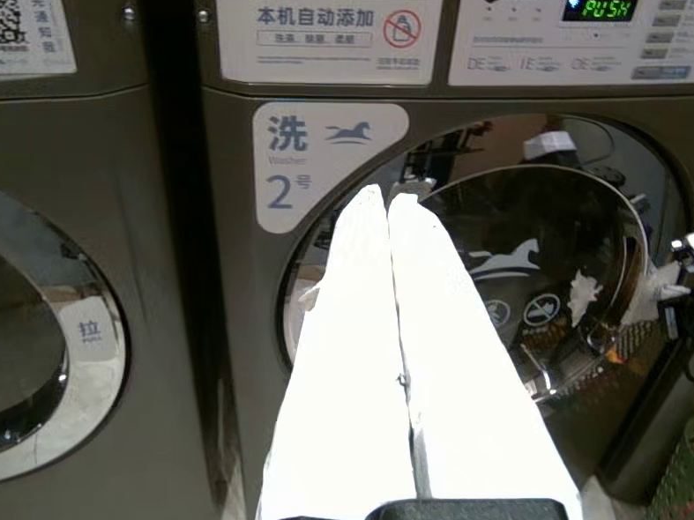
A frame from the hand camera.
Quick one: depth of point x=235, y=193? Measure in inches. 25.0 inches.
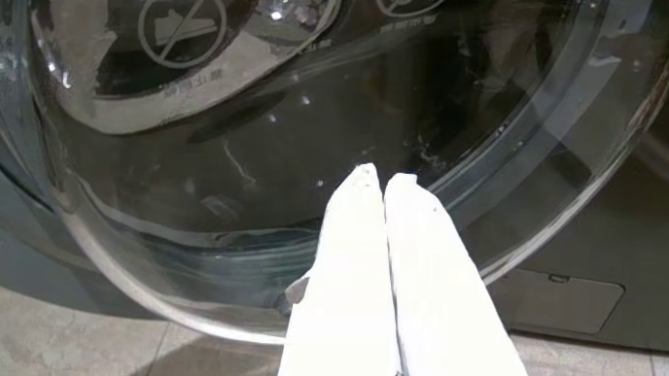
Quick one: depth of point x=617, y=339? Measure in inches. 34.8 inches.
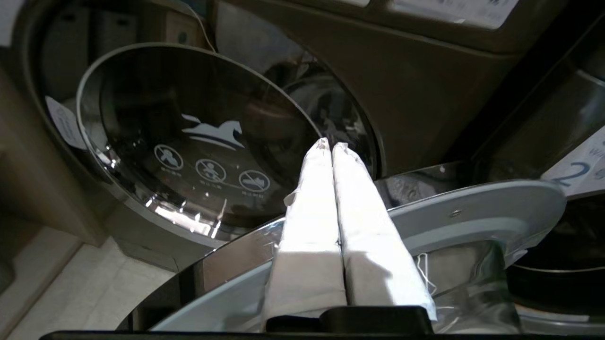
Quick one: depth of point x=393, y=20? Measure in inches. 11.6 inches.
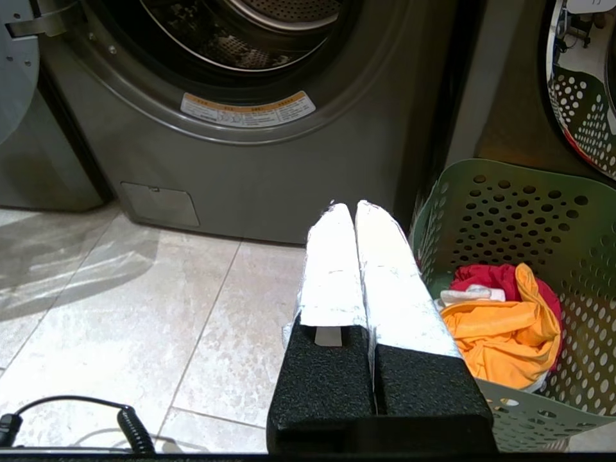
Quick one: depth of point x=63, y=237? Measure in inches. 41.2 inches.
